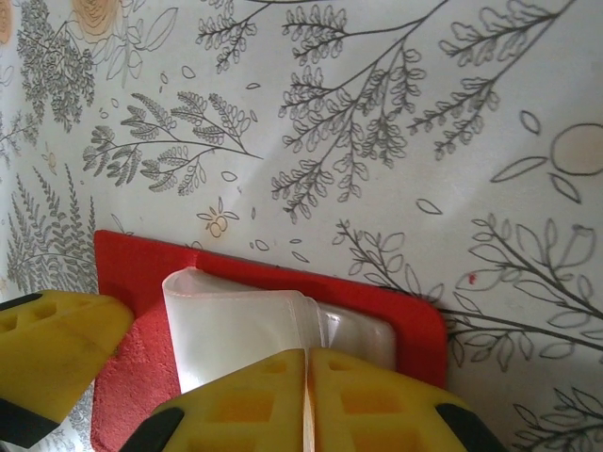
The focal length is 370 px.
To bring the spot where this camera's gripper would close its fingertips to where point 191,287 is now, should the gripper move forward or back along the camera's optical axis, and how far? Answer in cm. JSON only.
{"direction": "forward", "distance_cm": 2.7}

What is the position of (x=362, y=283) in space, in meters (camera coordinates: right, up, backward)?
(0.014, -0.014, -0.090)

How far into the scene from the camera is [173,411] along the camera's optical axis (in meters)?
0.06

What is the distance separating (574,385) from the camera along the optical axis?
6.6cm

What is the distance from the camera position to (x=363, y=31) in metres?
0.08

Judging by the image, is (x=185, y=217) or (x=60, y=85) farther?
(x=60, y=85)

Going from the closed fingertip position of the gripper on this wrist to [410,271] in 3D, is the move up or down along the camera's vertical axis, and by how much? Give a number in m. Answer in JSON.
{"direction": "up", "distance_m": 0.025}

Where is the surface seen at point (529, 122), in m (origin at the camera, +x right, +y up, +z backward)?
(0.040, 0.018, -0.065)

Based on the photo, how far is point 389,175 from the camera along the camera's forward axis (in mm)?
82

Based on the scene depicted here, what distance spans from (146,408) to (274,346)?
97mm

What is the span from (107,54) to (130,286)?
9.4cm

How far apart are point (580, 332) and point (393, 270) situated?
3.6cm

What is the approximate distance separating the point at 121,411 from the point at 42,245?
108mm

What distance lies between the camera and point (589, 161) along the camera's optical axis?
2.39 inches

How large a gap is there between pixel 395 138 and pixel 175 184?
82 mm

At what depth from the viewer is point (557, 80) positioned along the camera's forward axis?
0.202 feet

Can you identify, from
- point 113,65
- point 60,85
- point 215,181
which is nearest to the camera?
point 215,181

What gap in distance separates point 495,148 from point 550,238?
1.9 cm

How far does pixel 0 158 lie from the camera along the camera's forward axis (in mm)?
237

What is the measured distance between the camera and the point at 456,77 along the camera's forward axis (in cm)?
7.1

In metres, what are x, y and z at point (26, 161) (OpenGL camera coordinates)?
(-0.161, 0.037, -0.211)

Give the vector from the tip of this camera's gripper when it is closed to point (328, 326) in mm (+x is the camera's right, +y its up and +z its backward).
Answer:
(5, 10, -1)

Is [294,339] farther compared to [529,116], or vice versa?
[294,339]

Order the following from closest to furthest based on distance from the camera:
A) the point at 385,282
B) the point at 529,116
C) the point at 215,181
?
the point at 529,116
the point at 385,282
the point at 215,181

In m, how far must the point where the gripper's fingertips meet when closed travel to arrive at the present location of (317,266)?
0.03

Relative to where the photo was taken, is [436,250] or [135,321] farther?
[135,321]

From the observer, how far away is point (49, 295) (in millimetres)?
154
